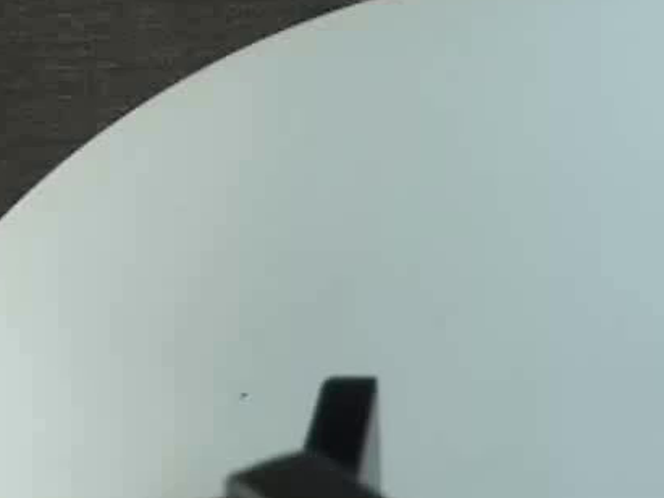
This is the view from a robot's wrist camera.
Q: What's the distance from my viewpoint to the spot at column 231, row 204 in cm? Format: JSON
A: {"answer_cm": 58.3}
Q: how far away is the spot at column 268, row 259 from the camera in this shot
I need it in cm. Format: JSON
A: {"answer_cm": 58.7}
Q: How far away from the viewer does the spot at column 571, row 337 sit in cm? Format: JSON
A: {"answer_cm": 57.6}
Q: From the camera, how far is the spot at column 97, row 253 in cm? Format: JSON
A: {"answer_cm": 59.8}
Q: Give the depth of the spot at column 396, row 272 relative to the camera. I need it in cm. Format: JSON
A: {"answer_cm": 58.0}
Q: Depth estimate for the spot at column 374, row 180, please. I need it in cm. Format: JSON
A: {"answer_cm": 57.1}
